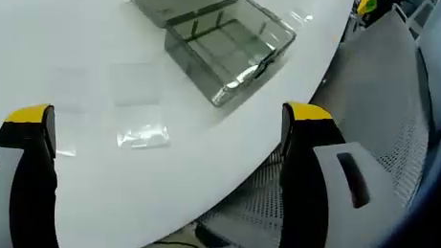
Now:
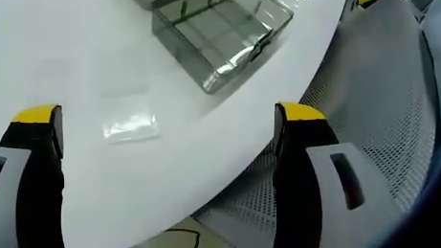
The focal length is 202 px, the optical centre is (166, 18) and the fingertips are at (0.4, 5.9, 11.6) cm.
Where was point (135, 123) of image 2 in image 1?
[148, 132]
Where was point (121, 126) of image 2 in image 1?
[133, 134]
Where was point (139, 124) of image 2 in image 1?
[151, 133]
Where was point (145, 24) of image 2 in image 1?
[158, 40]
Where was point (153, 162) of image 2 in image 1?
[163, 168]
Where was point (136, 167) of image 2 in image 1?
[146, 172]
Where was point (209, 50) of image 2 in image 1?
[217, 67]
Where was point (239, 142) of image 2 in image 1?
[244, 151]
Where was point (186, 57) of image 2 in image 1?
[196, 73]
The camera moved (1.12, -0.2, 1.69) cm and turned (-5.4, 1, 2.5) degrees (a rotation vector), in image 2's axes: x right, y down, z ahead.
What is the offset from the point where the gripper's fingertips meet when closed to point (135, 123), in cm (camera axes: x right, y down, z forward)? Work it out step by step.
In image 1: (148, 132)
Lens distortion: large, but it has little effect on this depth
Corrected for the turn = (148, 132) rotated by (5.4, -1, -2.5) degrees = (150, 109)
Parallax in x = 150 - 135 = 15 px
Pixels from centre = 150 - 166 = -16 px
Depth = (focal length * move right - pixels from centre * move ahead) / parallax = (202 * 1.12 - (-16) * 1.69) / 15 = (226.24 - (-27.04)) / 15 = 253.28 / 15 = 16.9 cm
Right of the camera ≈ -2.9 cm
Down from the camera ≈ 9.8 cm
From the fingertips = (right, down, depth) - fingertips = (-2.9, 9.8, 16.9) - (0.4, 5.9, 11.6) = (-3.3, 3.9, 5.3) cm
Would the fingertips close on that exact spot? no
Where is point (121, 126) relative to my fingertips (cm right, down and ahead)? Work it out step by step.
In image 1: (133, 134)
Lens distortion: too large to triangulate
Estimated depth ≈ 16.4 cm
Right of the camera ≈ -4.2 cm
Down from the camera ≈ 10.0 cm
From the fingertips = (right, down, depth) - fingertips = (-4.2, 10.0, 16.4) - (0.4, 5.9, 11.6) = (-4.6, 4.1, 4.8) cm
Would the fingertips close on that exact spot? no
